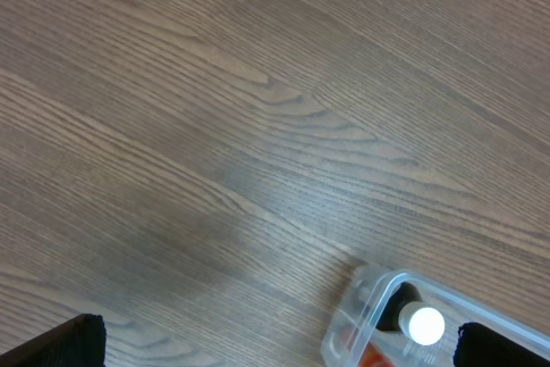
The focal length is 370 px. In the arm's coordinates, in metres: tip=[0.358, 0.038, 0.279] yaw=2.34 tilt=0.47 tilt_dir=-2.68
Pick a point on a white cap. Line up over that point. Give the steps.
White cap: pixel (420, 317)
Going straight down, the gripper lands at: (235, 236)
Offset right in the picture ≈ 0.138 m
Offset up in the picture ≈ -0.054 m
Picture right, in the arm's axes = (cos(yaw), sin(yaw)) = (cos(2.34), sin(2.34)) = (-0.696, 0.718)
Picture up, in the arm's axes = (-sin(yaw), cos(yaw)) = (-0.718, -0.696)
Move = offset right × picture right + offset up × picture up = 0.138 × (-0.696, 0.718) + (-0.054) × (-0.718, -0.696) = (-0.057, 0.137) m
Goal = tip + move = (0.358, 0.038) + (-0.057, 0.137) = (0.301, 0.175) m
Length of the move = √((-0.057)² + 0.137²) = 0.148 m
Lined up before the move (within 0.02 m)? 0.148 ≥ 0.02, so no
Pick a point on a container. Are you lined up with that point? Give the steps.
Container: pixel (422, 363)
Going straight down, the gripper lands at: (235, 236)
Offset right in the picture ≈ 0.208 m
Offset up in the picture ≈ -0.143 m
Picture right, in the arm's axes = (cos(yaw), sin(yaw)) = (cos(2.34), sin(2.34)) = (-0.696, 0.718)
Picture up, in the arm's axes = (-sin(yaw), cos(yaw)) = (-0.718, -0.696)
Move = offset right × picture right + offset up × picture up = 0.208 × (-0.696, 0.718) + (-0.143) × (-0.718, -0.696) = (-0.042, 0.249) m
Goal = tip + move = (0.358, 0.038) + (-0.042, 0.249) = (0.316, 0.287) m
Length of the move = √((-0.042)² + 0.249²) = 0.253 m
Lined up (within 0.02 m)? 0.253 ≥ 0.02, so no
